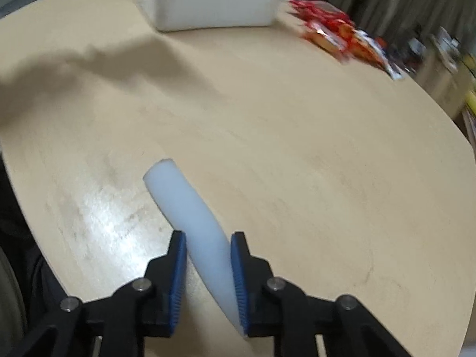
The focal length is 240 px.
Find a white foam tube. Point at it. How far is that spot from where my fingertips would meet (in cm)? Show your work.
Where the fingertips would meet: at (209, 242), depth ≈ 12.9 cm
White foam tube: at (177, 200), depth ≈ 12.9 cm
Forward = object depth - fingertip depth = 12.9 - 12.9 = 0.0 cm
Right of the fingertips ≈ -1.7 cm
Down from the fingertips ≈ -2.4 cm
Distance = √(forward² + right² + down²) = √(0.0² + (-1.7)² + (-2.4)²) = 2.9 cm
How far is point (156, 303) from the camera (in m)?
0.068
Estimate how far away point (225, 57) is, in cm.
21.6
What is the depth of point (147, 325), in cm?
5.9
